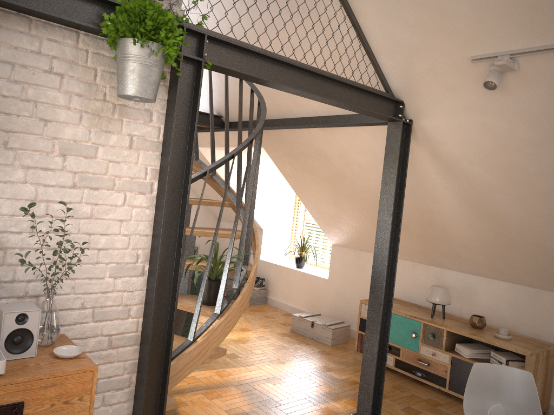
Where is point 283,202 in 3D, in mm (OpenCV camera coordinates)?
(100, 245, 7702)

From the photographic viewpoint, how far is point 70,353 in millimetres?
1966

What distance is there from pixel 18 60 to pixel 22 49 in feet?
0.17

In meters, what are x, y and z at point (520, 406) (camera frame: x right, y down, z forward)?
(1.35, 1.22, 2.66)

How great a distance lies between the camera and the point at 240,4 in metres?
3.92

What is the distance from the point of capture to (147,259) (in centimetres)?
247

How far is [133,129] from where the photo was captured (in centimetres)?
238

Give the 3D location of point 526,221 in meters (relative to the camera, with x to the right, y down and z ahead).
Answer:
(2.00, 0.28, 3.84)

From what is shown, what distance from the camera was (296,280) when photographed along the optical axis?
682cm

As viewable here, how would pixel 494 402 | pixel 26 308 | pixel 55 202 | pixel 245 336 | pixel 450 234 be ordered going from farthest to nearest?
1. pixel 245 336
2. pixel 450 234
3. pixel 494 402
4. pixel 55 202
5. pixel 26 308

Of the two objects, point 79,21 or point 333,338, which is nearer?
point 79,21

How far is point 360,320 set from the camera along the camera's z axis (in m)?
5.18

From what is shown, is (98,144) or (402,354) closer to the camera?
(98,144)

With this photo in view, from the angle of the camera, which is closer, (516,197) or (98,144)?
(98,144)

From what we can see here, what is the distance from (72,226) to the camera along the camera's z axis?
2220mm

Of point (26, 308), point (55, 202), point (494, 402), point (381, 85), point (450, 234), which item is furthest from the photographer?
point (450, 234)

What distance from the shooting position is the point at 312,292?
21.5 ft

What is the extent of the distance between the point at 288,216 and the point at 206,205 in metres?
3.85

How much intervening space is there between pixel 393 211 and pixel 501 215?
964mm

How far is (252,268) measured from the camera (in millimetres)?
3473

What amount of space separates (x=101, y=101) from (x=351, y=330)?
466cm

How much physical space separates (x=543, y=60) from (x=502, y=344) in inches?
96.9

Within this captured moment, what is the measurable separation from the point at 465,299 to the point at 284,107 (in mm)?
2695
